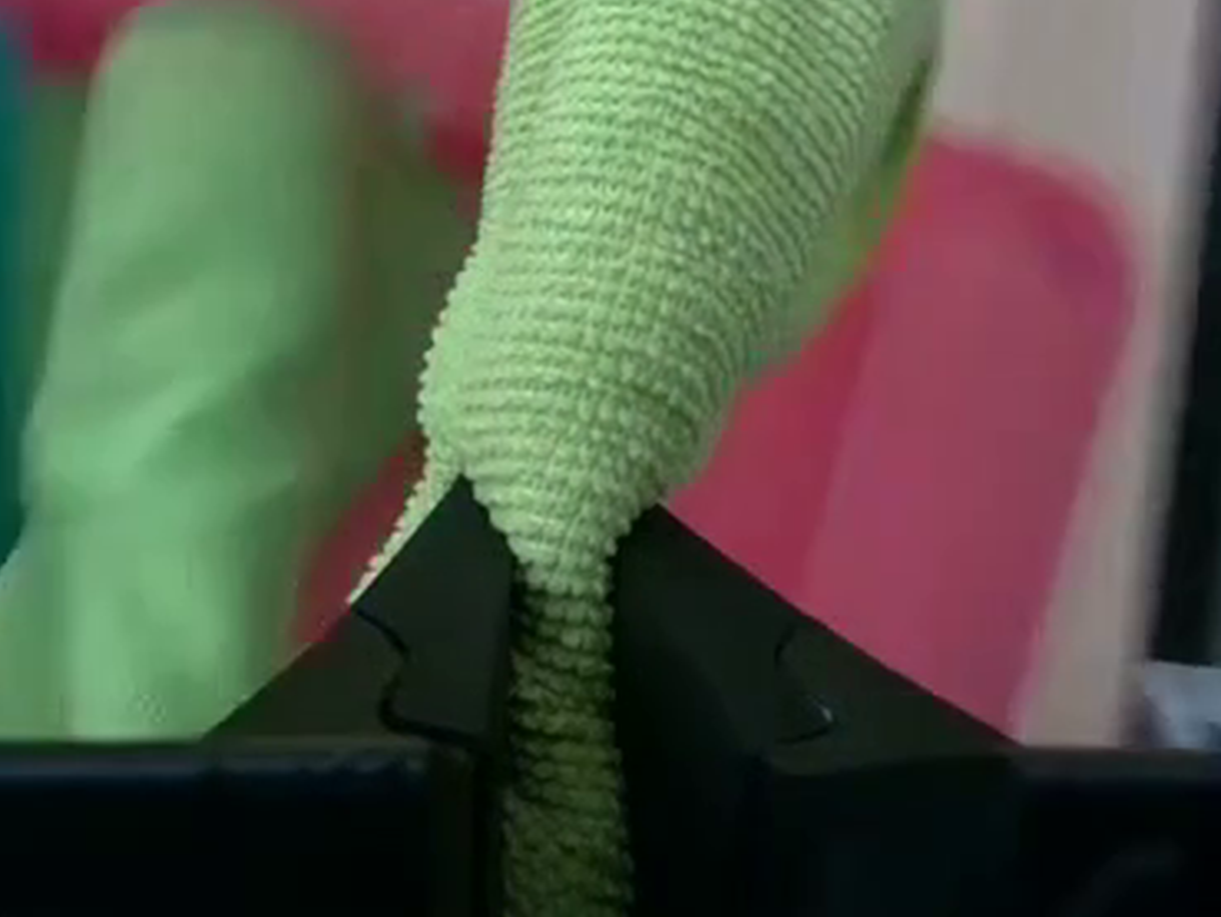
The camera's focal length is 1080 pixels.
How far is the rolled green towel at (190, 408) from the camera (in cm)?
20.0
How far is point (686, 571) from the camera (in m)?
0.08
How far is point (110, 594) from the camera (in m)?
0.19
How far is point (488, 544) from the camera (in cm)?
8.7
